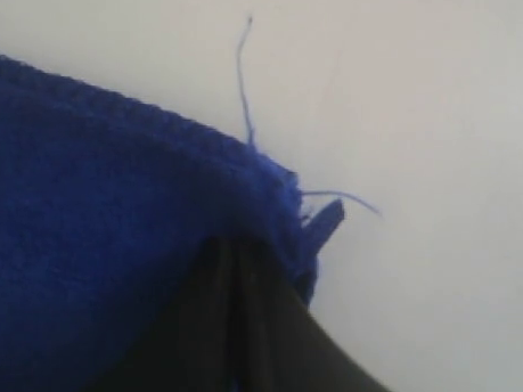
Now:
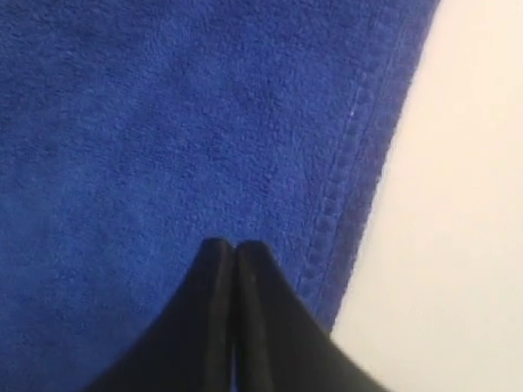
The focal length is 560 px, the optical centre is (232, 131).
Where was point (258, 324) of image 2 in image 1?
on the gripper
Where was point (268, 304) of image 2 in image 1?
on the gripper
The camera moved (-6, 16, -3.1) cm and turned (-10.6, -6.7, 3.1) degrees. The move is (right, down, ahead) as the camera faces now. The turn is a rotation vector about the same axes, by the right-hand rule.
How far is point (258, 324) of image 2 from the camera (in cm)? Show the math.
In image 1: it moves with the camera, so can't triangulate
Depth by eye ~ 8.4 cm
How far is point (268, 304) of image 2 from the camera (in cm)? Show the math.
In image 1: it moves with the camera, so can't triangulate
Depth by eye ~ 8.9 cm
